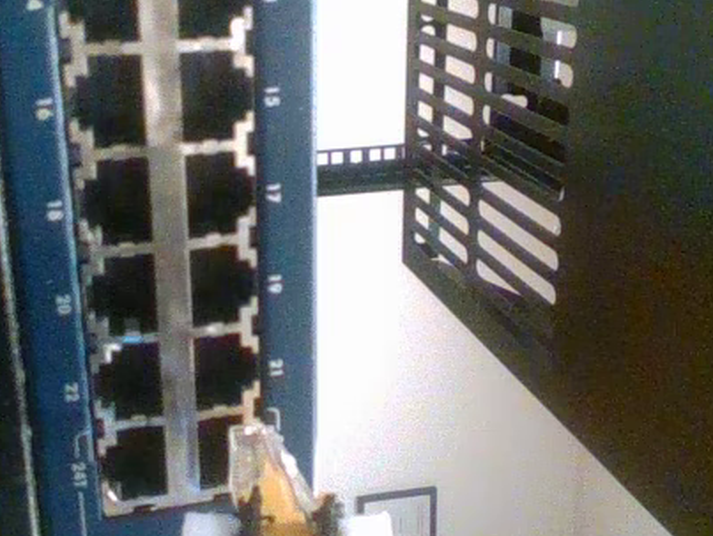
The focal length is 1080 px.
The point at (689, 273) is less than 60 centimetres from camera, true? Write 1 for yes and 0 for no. 1
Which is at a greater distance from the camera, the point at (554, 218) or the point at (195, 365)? The point at (554, 218).
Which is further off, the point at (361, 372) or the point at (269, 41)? The point at (361, 372).
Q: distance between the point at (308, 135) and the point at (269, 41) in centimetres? Approx. 1.4 centimetres.
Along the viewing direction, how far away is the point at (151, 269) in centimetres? Approx. 15.4 centimetres.
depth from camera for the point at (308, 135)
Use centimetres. Approx. 15.4 centimetres.
